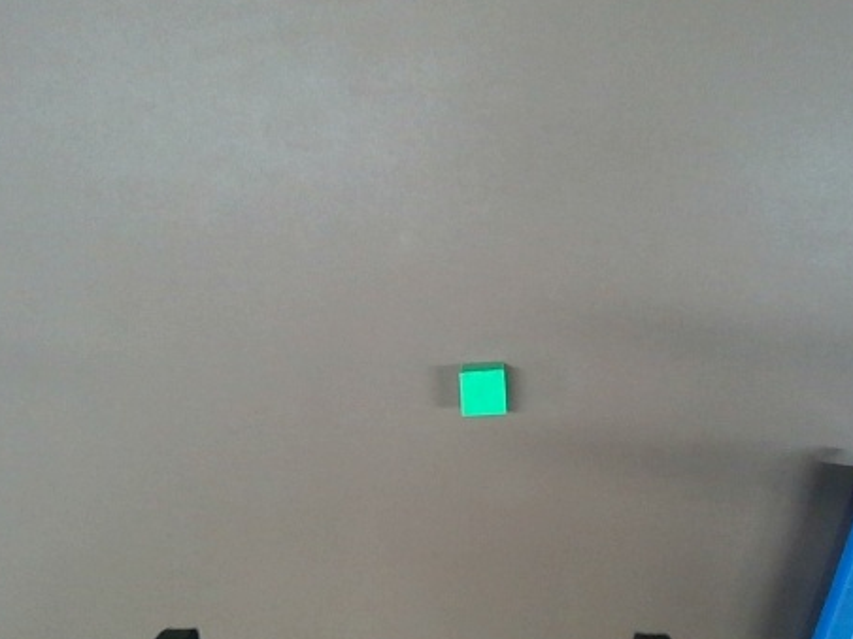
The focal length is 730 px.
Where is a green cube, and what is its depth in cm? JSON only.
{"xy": [482, 381], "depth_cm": 57.0}
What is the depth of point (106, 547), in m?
0.655
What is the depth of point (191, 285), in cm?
59.1
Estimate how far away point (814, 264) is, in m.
0.563
